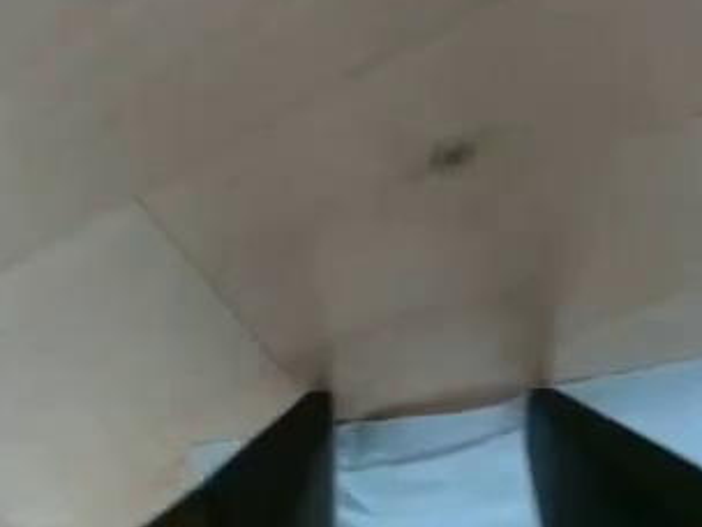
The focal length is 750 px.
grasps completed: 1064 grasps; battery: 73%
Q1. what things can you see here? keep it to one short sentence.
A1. a pale wooden surface, some light bluish-white material, and two dark gripper fingers.

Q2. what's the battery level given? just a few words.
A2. 73%

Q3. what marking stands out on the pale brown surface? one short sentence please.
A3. there's a small dark spot on it that looks like a knot in wood.

Q4. The point at (x=435, y=474): more than 6 centimetres from the lens or not?
A4. Yep.

Q5. the depth at the surface at (x=15, y=172) (centimetres)? A rough figure will do. Don't use digits.
A5. Eight centimetres.

Q6. From this vantage point, how far off is the surface at (x=121, y=35) (centimetres)? A rough figure will do. Don't use digits.
A6. Eight centimetres.

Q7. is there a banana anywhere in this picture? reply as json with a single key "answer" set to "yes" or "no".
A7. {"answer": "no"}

